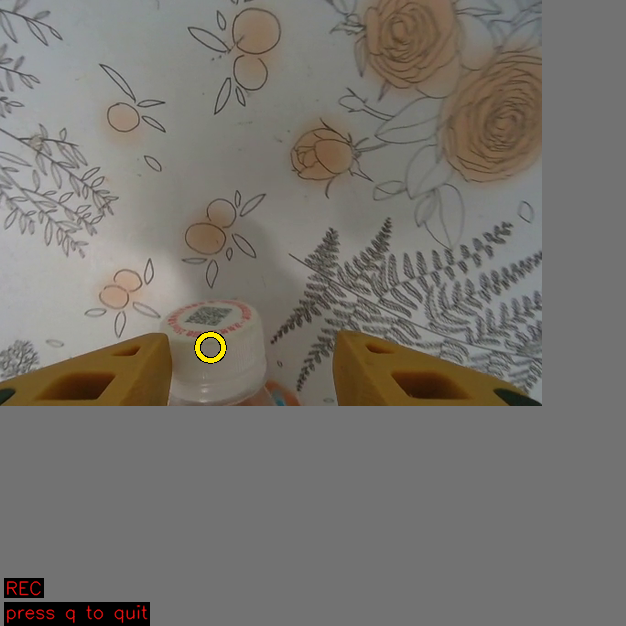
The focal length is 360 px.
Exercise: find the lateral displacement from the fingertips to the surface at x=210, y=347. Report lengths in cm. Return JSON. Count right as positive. {"right_cm": -1}
